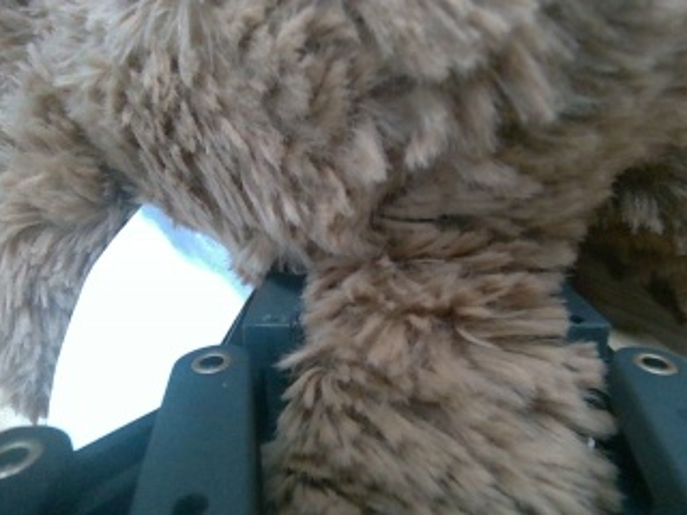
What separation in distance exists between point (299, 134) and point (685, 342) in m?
0.094

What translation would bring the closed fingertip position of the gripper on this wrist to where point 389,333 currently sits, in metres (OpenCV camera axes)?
(-0.007, 0.005, -0.040)

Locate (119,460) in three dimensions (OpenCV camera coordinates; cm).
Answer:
(-2.9, 2.7, 6.2)

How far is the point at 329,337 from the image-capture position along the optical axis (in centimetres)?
7.4

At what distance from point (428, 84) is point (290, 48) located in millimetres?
21

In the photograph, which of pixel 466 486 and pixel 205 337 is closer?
pixel 466 486

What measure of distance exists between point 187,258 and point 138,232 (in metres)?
0.016

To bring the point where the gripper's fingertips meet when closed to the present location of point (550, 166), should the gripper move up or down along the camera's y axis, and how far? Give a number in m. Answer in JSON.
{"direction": "up", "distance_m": 0.021}

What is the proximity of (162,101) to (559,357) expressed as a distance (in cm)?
7.9

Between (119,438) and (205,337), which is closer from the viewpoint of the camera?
(119,438)

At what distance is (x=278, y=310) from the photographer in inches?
3.16

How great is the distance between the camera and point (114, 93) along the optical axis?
8.8cm

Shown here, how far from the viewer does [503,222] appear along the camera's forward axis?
76mm

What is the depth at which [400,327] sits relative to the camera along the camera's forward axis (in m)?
0.072

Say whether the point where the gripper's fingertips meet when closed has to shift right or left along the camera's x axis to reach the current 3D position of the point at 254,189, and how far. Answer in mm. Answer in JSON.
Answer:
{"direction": "left", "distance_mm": 29}

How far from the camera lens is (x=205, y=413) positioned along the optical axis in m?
0.063

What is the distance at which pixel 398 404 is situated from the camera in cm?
6.6

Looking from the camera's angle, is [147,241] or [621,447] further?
[147,241]

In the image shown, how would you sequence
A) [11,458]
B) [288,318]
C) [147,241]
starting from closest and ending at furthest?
[11,458], [288,318], [147,241]

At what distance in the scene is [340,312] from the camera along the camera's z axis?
0.076 meters

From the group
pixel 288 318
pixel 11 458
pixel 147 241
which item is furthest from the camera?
pixel 147 241

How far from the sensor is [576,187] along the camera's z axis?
0.074m

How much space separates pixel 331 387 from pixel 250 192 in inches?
1.44

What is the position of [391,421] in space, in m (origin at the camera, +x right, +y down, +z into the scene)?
(0.007, 0.023, 0.064)

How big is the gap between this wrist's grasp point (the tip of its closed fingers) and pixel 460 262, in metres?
0.037

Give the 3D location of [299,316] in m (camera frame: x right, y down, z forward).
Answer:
(-0.007, 0.010, 0.078)
